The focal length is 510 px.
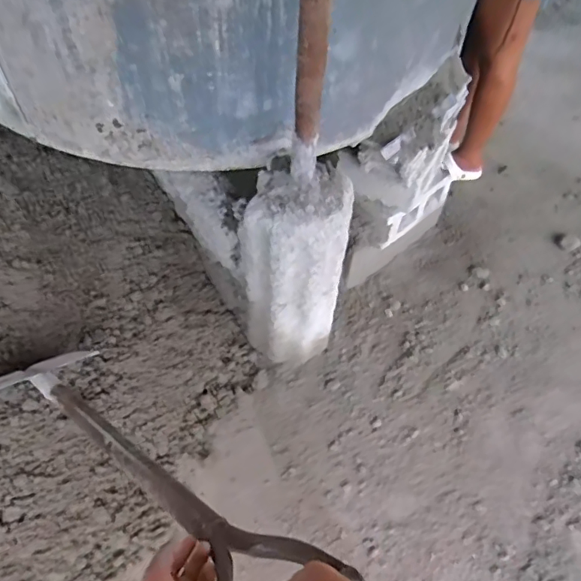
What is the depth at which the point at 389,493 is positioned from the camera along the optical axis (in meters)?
1.20

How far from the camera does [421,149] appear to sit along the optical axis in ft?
3.61

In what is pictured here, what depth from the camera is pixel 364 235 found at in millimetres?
1324

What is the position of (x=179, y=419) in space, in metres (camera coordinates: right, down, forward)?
(-0.274, 0.318, 1.243)

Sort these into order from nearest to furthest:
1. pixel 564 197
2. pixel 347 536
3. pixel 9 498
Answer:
pixel 9 498
pixel 347 536
pixel 564 197

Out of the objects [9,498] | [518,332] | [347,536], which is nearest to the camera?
[9,498]

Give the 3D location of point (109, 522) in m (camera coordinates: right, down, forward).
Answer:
(-0.393, 0.504, 1.095)

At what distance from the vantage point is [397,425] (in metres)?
1.29

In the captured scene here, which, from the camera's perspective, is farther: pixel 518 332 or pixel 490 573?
pixel 518 332

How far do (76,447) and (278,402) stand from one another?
0.48m

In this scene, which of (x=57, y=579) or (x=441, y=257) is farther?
(x=441, y=257)

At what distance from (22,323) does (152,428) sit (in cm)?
38.3

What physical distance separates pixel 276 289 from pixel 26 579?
77.6 cm

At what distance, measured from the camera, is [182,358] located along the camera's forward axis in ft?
4.16

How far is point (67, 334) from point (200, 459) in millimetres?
439

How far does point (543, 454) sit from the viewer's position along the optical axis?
4.232 ft

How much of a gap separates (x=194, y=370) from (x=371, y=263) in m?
0.55

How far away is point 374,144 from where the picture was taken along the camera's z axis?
1.10 metres

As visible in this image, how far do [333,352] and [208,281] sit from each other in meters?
0.39

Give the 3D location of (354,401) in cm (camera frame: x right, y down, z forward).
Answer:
(16.9, 29.3, 132.8)

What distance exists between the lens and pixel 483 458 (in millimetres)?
1314

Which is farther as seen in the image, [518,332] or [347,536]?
[518,332]

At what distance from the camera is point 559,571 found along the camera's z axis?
1.13 meters
